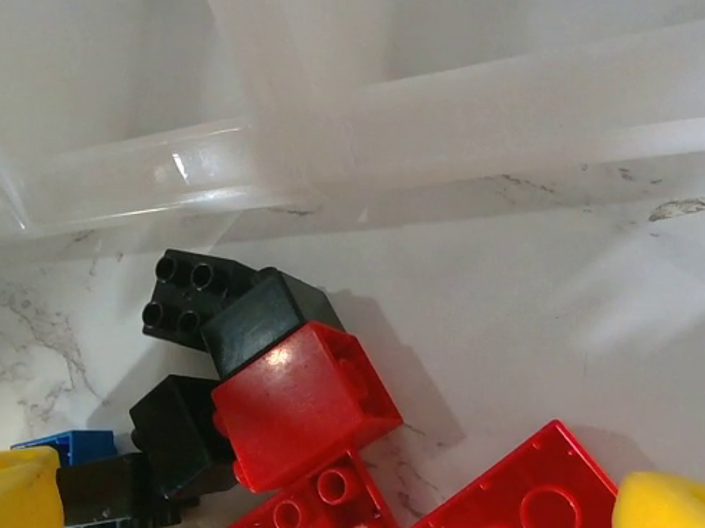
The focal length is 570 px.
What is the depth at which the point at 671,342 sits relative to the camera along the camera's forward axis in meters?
0.15

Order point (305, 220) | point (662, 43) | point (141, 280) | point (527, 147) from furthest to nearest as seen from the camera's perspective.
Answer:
point (141, 280) > point (305, 220) > point (527, 147) > point (662, 43)

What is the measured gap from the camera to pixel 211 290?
18.3 centimetres

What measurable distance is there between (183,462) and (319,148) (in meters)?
0.10

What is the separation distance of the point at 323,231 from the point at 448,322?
5.5cm

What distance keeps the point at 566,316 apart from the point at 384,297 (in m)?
0.06

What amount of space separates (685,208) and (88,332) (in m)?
0.22

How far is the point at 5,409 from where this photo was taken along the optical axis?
0.24 m

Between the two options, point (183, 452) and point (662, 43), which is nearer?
point (662, 43)

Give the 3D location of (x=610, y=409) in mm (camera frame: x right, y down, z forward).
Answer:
(68, 38, 148)

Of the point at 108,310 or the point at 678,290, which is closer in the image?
the point at 678,290

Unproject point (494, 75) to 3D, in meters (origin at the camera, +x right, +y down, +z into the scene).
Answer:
(0.034, -0.046, 0.139)

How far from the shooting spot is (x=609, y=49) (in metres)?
0.13

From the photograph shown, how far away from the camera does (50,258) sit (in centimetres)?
25.0

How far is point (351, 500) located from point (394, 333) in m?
0.05

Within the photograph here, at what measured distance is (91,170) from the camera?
19.2 centimetres

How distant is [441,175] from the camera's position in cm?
15.8

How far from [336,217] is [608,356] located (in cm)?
9.5

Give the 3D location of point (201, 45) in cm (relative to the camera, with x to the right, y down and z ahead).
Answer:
(-6.4, -9.3, 24.1)

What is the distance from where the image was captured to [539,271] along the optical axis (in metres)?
0.17

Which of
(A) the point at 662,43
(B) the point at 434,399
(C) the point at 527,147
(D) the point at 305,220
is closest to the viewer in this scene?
(A) the point at 662,43

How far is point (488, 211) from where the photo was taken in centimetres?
17.5

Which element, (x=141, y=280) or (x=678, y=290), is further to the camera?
(x=141, y=280)
